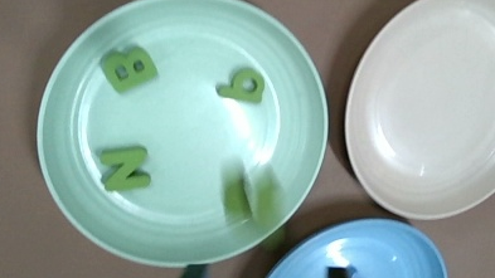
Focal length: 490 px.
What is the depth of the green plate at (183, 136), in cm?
33.0
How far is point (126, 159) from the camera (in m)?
0.339
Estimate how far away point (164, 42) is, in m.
0.331
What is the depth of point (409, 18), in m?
0.380
